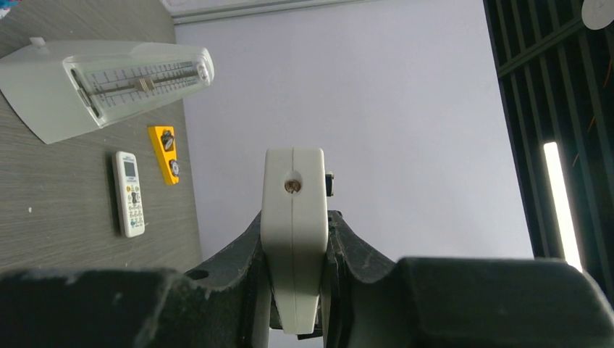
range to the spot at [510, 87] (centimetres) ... 245.9
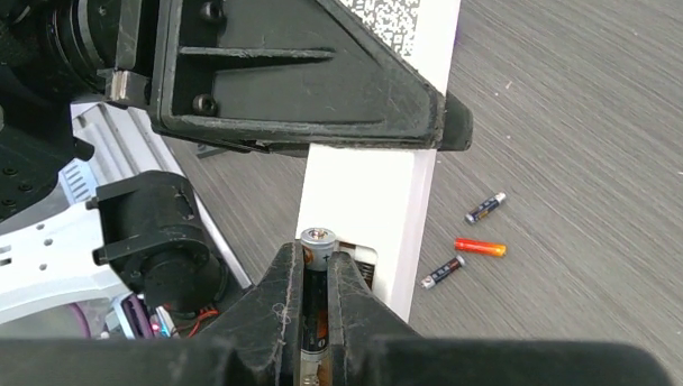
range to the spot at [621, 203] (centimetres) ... 43.3
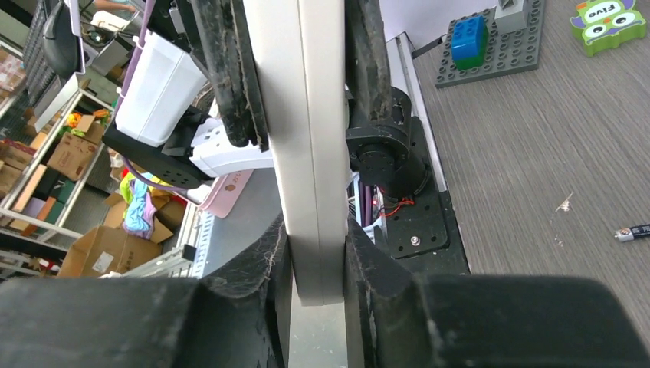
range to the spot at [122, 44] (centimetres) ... 59.3
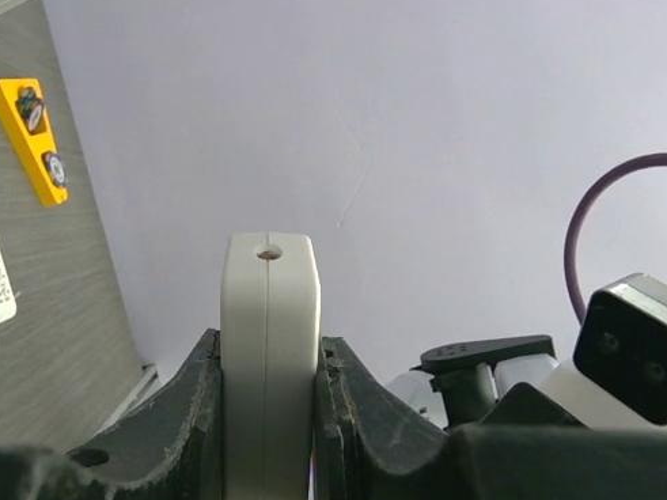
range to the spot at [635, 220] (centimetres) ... 84.2
